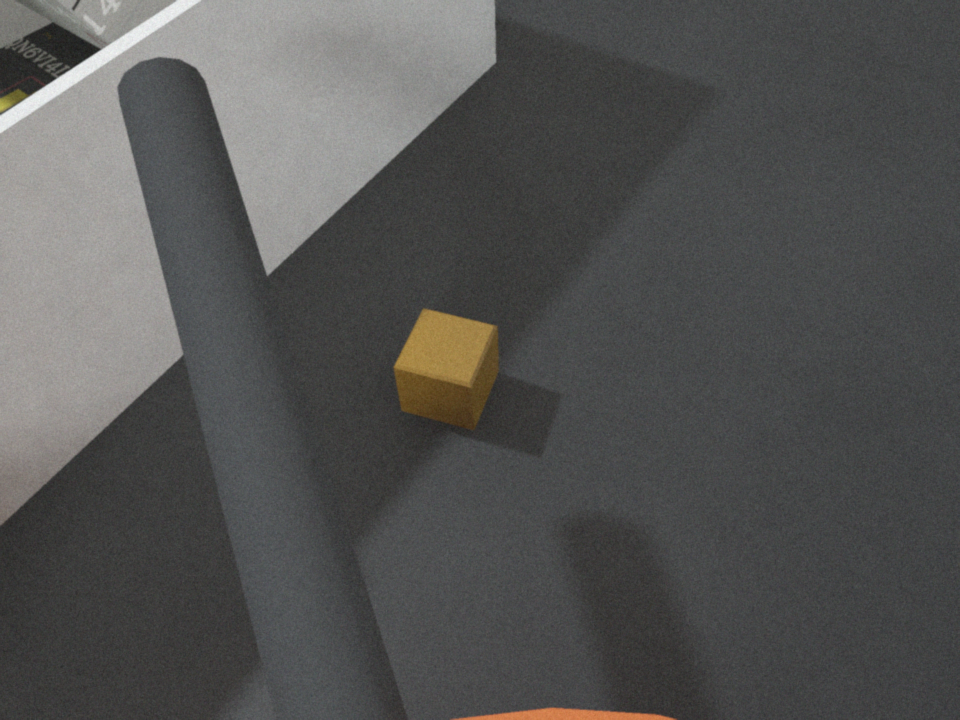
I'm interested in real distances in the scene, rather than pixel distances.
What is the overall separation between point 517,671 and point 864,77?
1.139ft

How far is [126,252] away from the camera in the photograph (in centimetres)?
29.6

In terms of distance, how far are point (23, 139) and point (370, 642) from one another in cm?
18.1

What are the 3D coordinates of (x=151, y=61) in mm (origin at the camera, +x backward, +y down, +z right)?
(-213, -73, -80)

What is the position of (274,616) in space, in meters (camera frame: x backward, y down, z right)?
(-0.154, 0.045, -0.036)

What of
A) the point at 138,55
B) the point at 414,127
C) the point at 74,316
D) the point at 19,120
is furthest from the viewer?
the point at 414,127

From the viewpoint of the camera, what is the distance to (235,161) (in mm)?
323

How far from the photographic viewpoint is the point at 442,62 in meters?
0.414

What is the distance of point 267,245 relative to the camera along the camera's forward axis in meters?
0.360

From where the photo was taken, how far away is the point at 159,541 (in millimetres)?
294

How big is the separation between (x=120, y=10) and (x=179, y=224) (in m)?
0.179

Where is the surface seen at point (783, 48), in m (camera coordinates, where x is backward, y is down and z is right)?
(-0.457, -0.164, 0.159)

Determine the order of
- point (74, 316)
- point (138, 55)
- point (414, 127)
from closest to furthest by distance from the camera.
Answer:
point (138, 55) → point (74, 316) → point (414, 127)

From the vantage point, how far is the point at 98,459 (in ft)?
1.034

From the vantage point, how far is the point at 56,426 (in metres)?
0.303

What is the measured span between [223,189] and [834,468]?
8.78 inches

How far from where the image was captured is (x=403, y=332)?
34.7 centimetres

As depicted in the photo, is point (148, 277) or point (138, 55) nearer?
point (138, 55)

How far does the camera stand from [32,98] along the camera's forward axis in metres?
0.249

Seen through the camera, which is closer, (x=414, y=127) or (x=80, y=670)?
(x=80, y=670)

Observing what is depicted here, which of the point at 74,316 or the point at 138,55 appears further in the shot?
the point at 74,316

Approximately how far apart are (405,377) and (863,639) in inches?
6.62

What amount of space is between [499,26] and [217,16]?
0.226 metres
